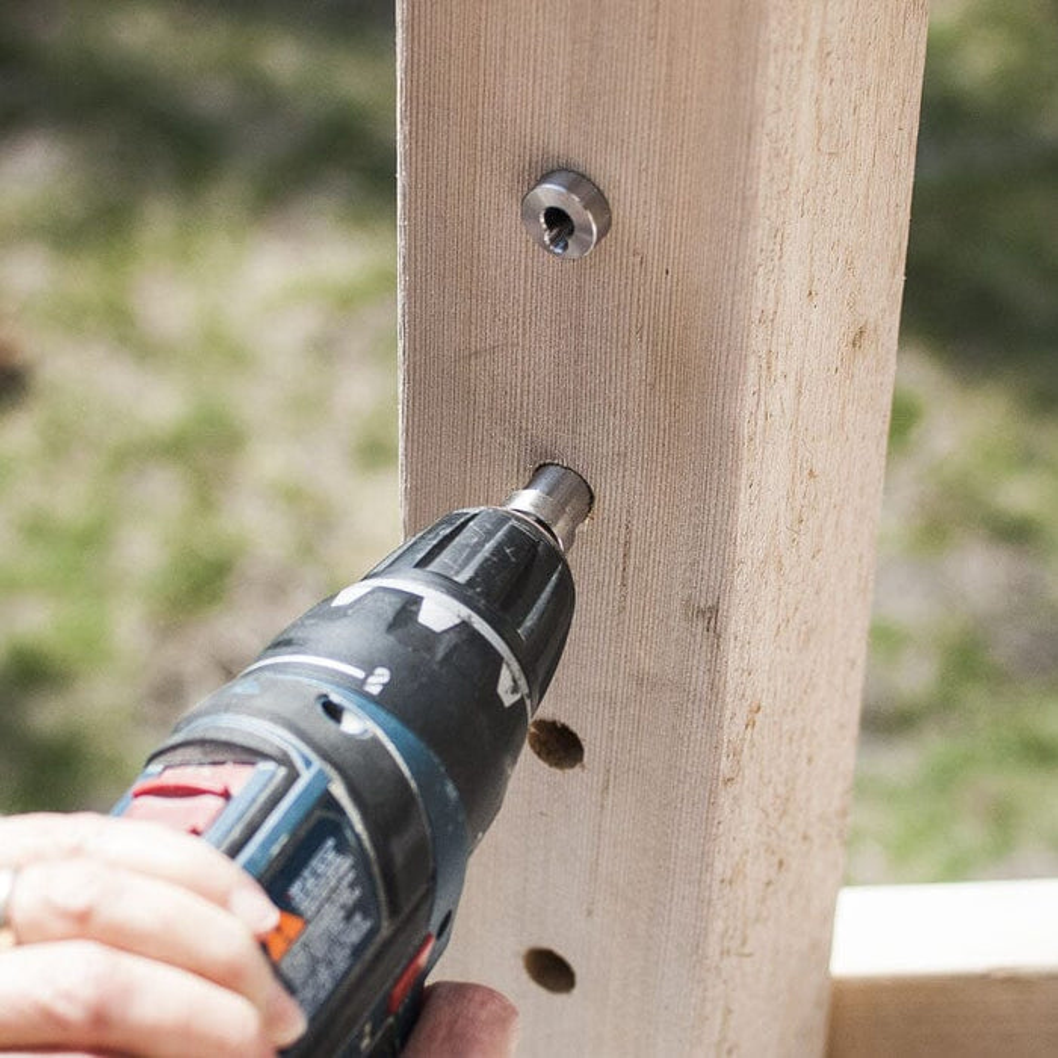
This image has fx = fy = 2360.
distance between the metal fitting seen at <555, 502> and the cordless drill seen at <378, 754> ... 91 mm
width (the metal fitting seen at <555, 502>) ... 16 mm
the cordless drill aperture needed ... 64 mm
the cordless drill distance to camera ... 511 mm
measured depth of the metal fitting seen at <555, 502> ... 571 mm
